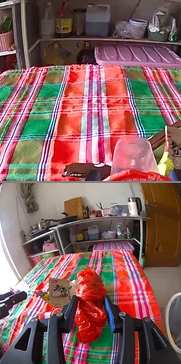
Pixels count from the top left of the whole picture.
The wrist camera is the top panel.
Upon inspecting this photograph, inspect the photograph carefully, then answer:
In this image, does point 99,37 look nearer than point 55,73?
No

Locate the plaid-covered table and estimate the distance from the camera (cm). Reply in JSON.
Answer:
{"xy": [27, 128], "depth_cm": 29.2}

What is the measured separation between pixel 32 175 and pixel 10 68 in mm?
1045

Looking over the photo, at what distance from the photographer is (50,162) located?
0.746 feet

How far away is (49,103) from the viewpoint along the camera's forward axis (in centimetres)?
35.0

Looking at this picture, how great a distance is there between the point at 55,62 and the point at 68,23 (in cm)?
29.9

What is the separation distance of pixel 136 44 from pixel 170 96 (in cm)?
102.0

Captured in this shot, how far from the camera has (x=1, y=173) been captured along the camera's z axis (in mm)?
214

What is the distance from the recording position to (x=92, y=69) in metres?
0.463

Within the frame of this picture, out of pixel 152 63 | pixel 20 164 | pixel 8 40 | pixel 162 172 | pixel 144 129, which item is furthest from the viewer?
pixel 152 63

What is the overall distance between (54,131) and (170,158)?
17.6cm

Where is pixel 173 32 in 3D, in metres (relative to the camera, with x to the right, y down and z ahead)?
(0.543, -0.423, 1.204)

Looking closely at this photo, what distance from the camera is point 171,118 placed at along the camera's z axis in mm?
304

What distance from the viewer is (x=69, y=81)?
422 millimetres

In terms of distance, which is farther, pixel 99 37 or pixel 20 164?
pixel 99 37

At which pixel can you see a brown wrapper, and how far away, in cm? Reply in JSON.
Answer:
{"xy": [80, 169], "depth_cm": 20.9}

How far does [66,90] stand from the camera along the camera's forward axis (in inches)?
15.36

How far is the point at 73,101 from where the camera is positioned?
0.350 m

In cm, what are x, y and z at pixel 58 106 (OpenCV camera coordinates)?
(-5.6, 2.7, 34.0)
